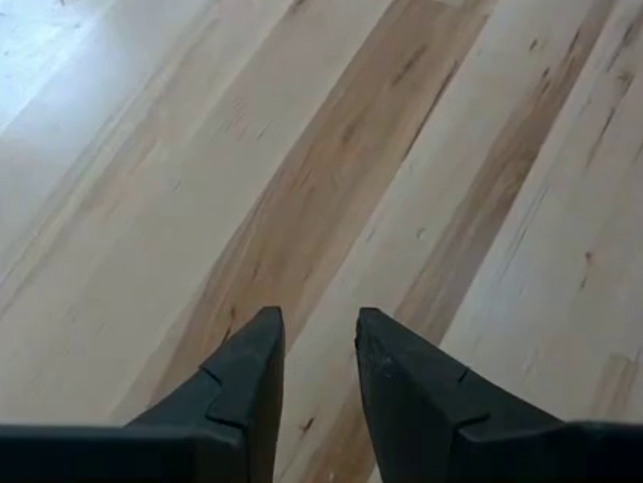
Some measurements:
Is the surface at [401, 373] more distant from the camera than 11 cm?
No
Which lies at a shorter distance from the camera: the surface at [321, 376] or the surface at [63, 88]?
surface at [321, 376]
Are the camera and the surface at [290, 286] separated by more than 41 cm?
No
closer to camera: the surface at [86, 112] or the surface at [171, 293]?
surface at [171, 293]
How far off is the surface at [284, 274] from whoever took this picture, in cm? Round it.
18
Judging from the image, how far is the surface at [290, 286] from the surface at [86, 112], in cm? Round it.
13
